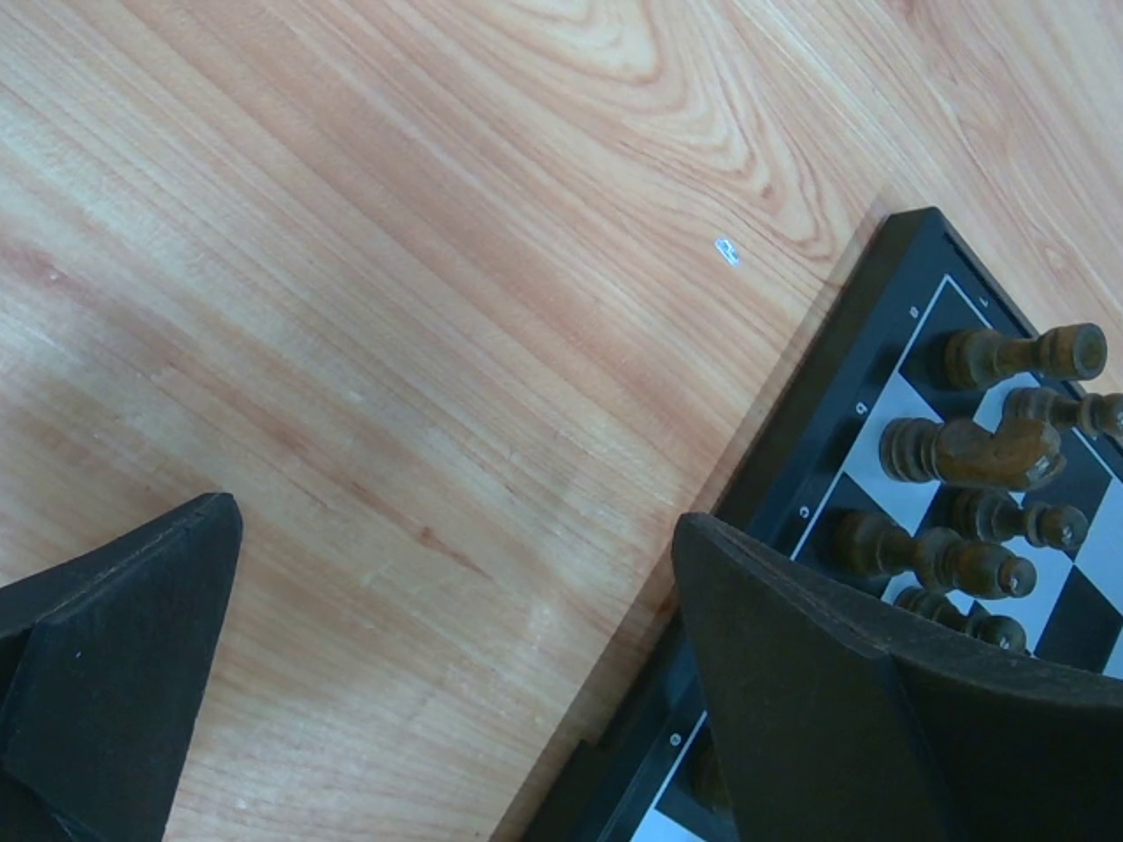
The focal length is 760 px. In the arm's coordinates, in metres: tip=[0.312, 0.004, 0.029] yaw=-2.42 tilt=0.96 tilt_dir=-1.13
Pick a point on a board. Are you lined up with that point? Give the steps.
Board: pixel (1102, 614)
Where the gripper would land if it went straight down: (420, 514)
Error right in the image ≈ 0.217 m
Error up in the image ≈ -0.034 m
Image right, in the arm's axes = (cos(yaw), sin(yaw)) = (cos(-2.42), sin(-2.42)) = (-0.751, -0.661)
Image up, in the arm's axes = (-sin(yaw), cos(yaw)) = (0.661, -0.751)
Move = error right · image right + error up · image up = 0.217 · (-0.751, -0.661) + (-0.034) · (0.661, -0.751) = (-0.185, -0.118) m
Target = tip + move = (0.312, 0.004) + (-0.185, -0.118) = (0.127, -0.114) m
Distance to move = √((-0.185)² + (-0.118)²) = 0.219 m
Lined up (within 0.02 m)? 0.219 ≥ 0.02, so no
